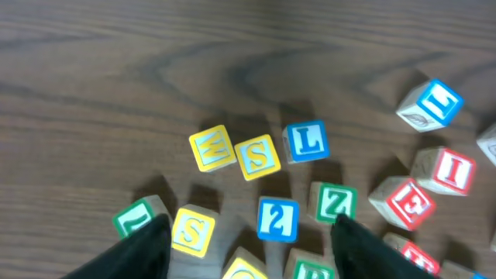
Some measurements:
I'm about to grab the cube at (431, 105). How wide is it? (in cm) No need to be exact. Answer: 4 centimetres.
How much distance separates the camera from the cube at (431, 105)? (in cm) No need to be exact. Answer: 21 centimetres.
